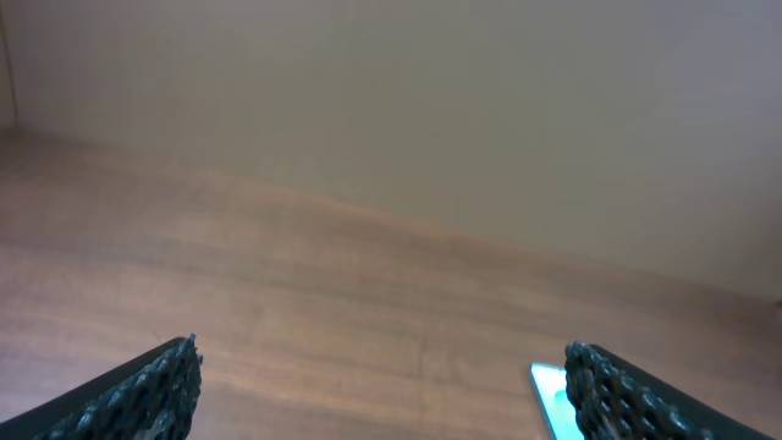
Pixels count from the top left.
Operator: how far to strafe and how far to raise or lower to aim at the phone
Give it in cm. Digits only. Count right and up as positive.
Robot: [+16.3, -25.1]
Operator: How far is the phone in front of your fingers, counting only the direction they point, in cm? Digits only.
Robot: 21.9
